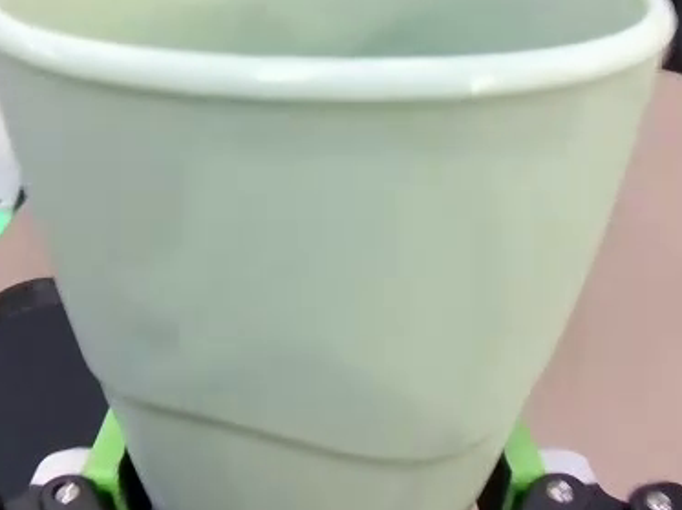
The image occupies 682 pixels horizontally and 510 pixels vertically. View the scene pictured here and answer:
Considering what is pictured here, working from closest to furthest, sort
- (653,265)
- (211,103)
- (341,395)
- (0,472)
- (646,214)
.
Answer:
(211,103) → (341,395) → (0,472) → (653,265) → (646,214)

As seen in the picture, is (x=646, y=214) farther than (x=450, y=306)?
Yes

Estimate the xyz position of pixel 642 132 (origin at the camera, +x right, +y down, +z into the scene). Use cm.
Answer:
(28.0, -10.9, 56.5)

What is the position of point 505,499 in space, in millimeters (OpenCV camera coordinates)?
(29, 43, 109)

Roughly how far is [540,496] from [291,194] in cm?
7.4

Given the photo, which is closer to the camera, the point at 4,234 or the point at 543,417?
the point at 543,417

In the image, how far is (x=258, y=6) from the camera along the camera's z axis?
0.354 feet

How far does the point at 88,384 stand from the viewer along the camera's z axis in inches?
15.38

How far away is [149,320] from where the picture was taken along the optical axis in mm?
66

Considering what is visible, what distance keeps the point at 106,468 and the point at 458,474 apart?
5.9cm

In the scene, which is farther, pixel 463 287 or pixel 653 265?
pixel 653 265

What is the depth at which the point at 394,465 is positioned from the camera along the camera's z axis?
0.082 m

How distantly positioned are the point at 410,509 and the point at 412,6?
0.080 m

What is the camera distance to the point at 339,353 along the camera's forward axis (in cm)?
6.5

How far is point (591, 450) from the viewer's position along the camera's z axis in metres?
0.362

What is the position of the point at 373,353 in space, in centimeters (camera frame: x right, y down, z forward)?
(0.3, 1.0, 6.5)

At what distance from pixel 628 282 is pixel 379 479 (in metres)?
0.415

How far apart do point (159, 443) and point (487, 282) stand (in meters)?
0.050

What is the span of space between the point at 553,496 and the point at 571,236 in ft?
0.178

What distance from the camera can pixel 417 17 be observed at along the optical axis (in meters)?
0.106

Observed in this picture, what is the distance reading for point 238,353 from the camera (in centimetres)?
6.6

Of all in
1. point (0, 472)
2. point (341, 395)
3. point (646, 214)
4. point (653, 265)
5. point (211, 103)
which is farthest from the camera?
point (646, 214)

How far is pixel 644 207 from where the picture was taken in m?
0.499
